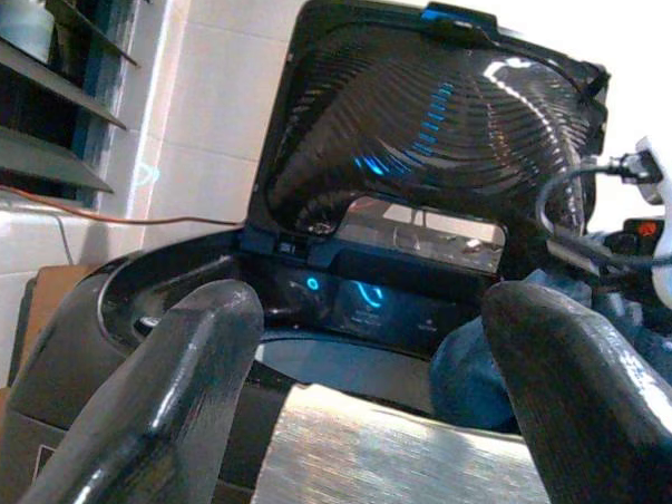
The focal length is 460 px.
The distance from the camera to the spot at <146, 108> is 1080 mm.
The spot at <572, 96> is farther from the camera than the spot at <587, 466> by 590 mm.
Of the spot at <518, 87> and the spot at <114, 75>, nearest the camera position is the spot at <518, 87>.
